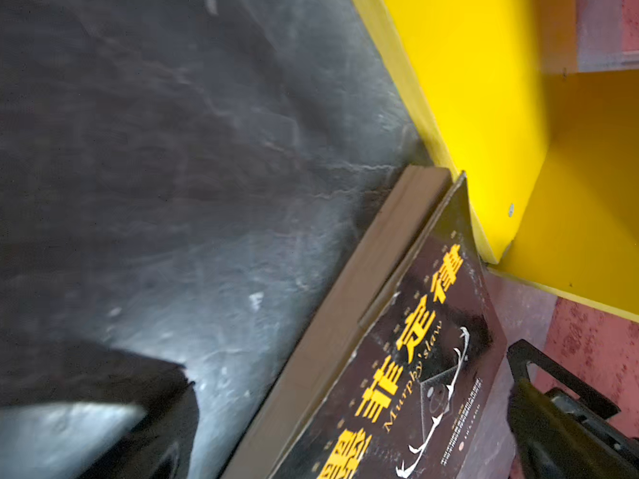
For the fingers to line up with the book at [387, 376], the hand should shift 0.6 inches to the right.
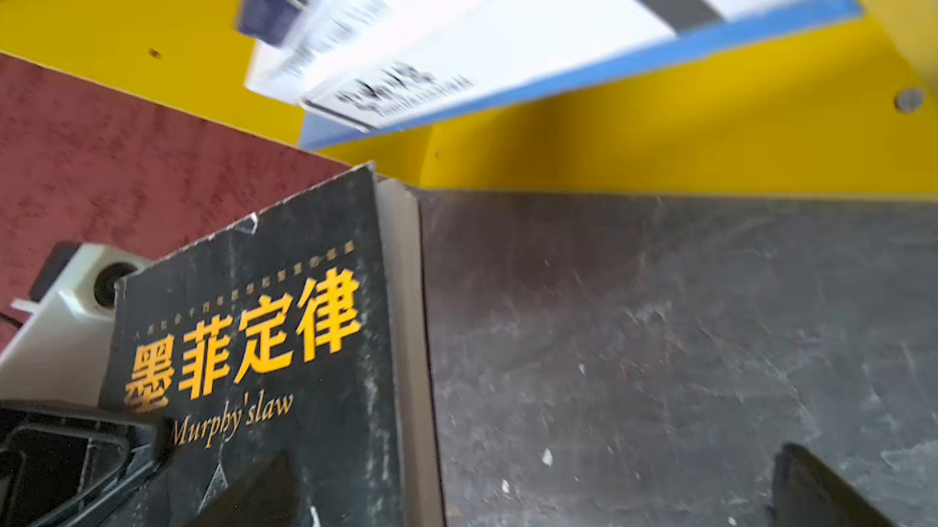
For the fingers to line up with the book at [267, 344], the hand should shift 3.7 inches to the left.
